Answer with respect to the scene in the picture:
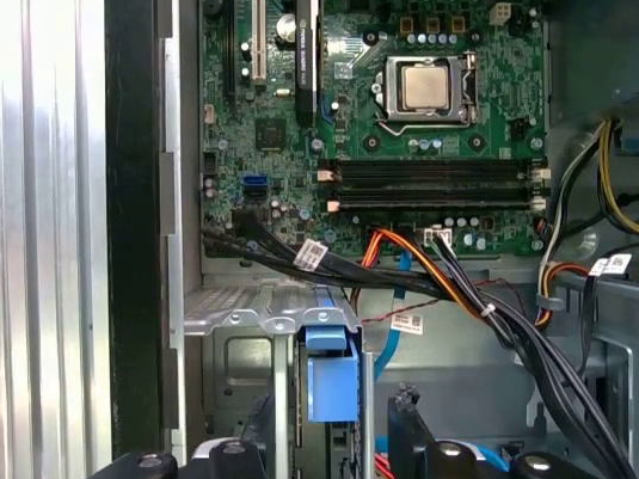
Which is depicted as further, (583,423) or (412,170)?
(412,170)

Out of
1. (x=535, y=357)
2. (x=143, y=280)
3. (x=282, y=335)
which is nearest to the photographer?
(x=143, y=280)

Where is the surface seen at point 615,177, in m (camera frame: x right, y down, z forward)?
(0.220, -0.046, 0.355)

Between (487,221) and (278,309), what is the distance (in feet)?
0.62

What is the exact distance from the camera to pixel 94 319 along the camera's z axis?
13.66 inches

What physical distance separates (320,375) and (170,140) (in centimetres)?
11.2

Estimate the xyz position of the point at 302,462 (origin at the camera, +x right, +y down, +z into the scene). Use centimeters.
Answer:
(-0.7, 9.5, 20.3)

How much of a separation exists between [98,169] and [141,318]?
0.21 m

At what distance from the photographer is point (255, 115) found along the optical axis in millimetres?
330

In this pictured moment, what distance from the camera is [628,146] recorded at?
35.4 cm

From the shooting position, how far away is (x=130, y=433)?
17.7cm

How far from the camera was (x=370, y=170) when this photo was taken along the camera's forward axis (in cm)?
32.9

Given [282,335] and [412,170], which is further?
[412,170]

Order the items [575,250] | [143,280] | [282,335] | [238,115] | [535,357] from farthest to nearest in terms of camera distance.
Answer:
[575,250] → [238,115] → [535,357] → [282,335] → [143,280]

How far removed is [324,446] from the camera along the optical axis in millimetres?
203

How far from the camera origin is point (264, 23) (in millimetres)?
319

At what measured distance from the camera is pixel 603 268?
0.912 ft

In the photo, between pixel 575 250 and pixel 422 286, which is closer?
pixel 422 286

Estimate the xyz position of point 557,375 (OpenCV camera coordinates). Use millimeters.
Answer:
(128, 74, 260)

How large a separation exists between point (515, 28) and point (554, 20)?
0.105ft

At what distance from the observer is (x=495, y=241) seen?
0.34 meters

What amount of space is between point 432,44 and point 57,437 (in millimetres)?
399

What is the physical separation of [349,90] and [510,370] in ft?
0.80
